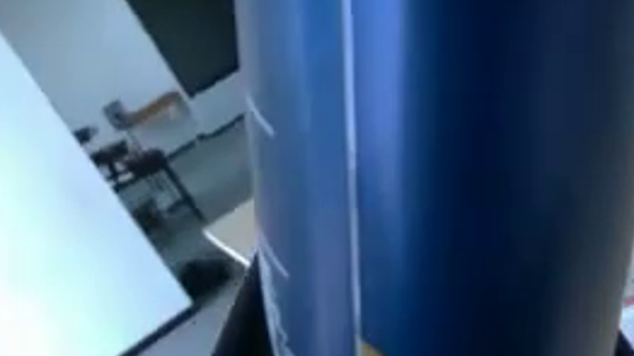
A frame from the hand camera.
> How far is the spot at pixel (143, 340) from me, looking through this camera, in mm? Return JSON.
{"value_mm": 3471}
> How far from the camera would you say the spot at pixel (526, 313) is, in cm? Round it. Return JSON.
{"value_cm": 6}
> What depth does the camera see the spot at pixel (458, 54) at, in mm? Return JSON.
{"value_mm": 50}
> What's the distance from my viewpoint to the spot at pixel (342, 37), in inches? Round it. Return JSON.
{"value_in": 2}
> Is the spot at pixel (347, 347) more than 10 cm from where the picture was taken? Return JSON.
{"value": false}
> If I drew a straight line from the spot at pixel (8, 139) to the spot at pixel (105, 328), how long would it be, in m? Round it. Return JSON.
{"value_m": 0.88}
